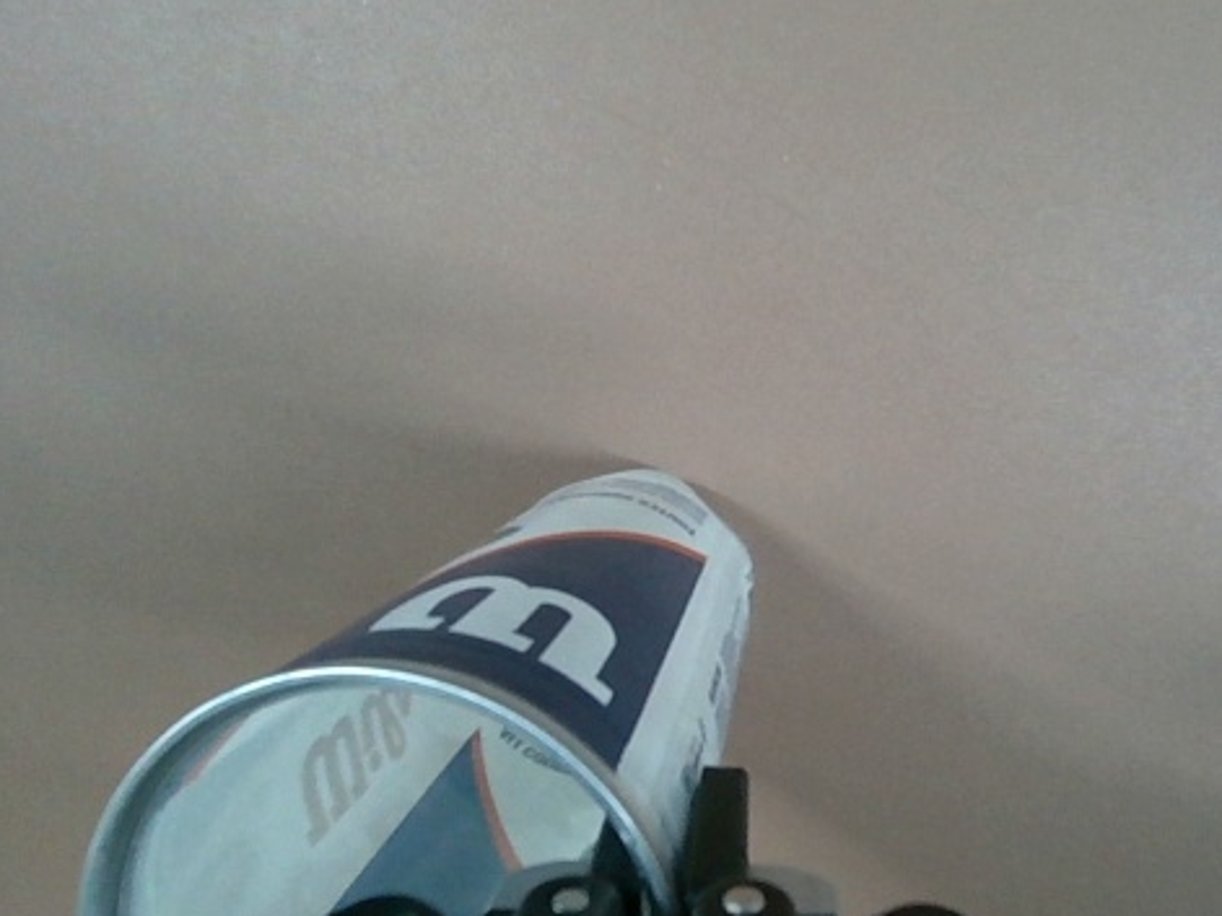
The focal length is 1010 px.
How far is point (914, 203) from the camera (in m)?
0.30
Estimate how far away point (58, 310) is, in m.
0.32
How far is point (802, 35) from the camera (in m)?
0.30
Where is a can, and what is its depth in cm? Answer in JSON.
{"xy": [533, 701], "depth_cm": 12.3}
